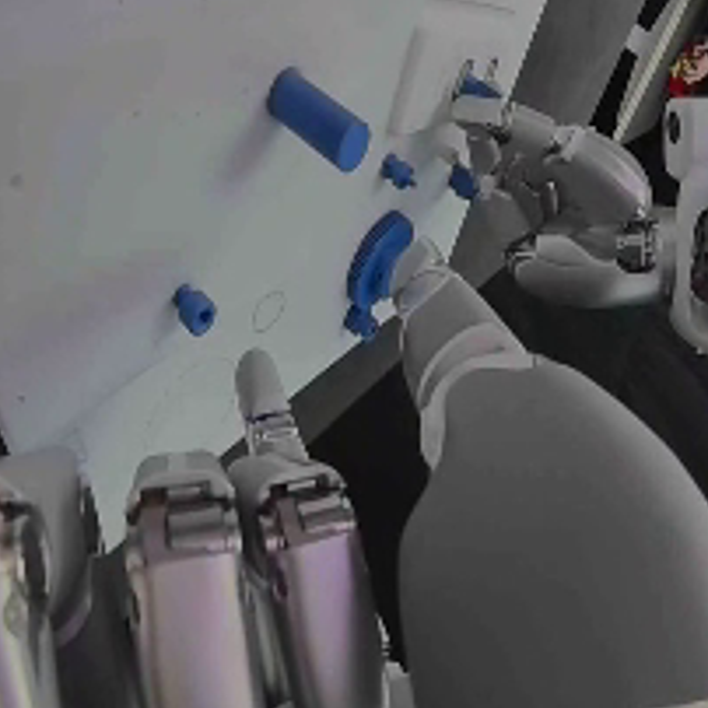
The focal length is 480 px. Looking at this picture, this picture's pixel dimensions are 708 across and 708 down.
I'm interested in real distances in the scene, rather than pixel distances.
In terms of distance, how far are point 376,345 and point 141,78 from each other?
1.126 feet

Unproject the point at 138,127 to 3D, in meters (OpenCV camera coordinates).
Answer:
(-0.065, -0.055, 0.130)

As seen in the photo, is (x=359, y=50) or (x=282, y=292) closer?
(x=359, y=50)

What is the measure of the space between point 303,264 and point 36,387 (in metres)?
0.153

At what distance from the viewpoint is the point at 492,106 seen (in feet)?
0.871

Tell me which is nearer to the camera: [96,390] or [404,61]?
[96,390]

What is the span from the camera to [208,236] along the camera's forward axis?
178mm

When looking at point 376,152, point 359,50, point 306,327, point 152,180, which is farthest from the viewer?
point 306,327

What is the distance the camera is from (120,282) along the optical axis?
15.3 centimetres

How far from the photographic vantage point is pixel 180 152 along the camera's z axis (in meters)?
0.148

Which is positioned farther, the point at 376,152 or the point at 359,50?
the point at 376,152

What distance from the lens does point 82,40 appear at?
10.4cm

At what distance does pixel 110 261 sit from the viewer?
0.475 feet

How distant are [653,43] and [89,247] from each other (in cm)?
184.8

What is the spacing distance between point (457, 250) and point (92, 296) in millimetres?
405

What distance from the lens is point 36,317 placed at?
0.425 ft

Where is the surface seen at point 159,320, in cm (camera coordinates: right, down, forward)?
(-7.6, -1.1, 17.8)

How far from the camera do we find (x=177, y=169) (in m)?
0.149

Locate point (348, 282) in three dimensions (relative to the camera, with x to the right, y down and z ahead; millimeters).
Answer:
(-4, -39, 318)

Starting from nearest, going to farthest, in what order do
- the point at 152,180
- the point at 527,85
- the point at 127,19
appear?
the point at 127,19
the point at 152,180
the point at 527,85

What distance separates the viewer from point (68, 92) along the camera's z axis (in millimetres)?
107

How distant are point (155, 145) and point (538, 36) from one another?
13.62 inches

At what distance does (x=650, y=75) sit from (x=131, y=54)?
6.038 ft
